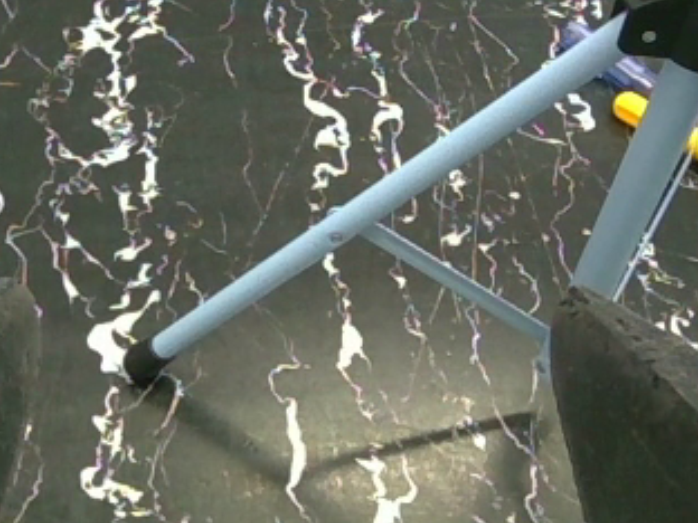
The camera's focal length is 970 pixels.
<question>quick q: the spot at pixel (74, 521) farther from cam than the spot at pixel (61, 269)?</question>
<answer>no</answer>
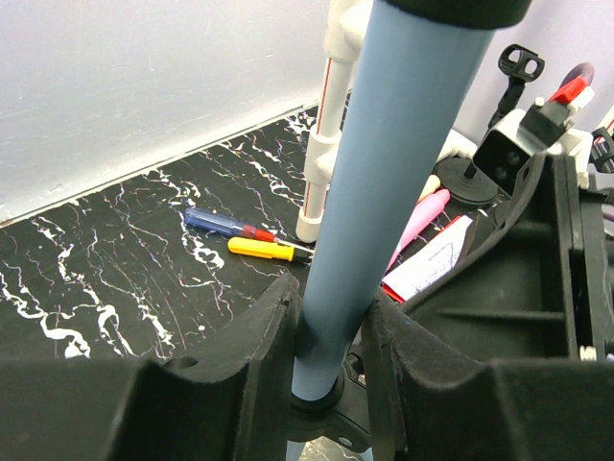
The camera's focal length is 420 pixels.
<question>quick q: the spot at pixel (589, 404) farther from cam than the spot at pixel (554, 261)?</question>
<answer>no</answer>
